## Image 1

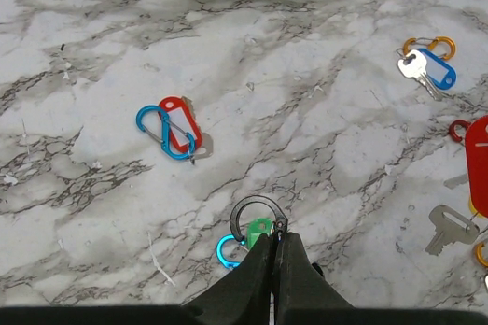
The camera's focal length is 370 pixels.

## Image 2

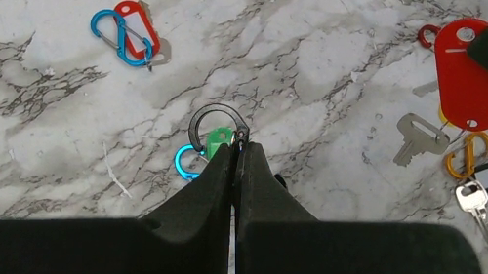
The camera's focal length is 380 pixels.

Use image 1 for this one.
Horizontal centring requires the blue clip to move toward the right.
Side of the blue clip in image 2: left.
